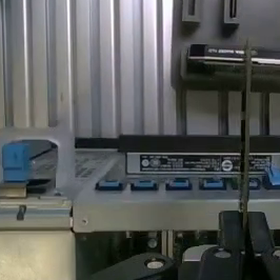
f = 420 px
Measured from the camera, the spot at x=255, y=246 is twelve centimetres away.
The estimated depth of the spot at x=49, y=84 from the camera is forty centimetres.
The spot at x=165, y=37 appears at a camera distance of thirty-eight centimetres.
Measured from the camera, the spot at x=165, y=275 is ten centimetres away.
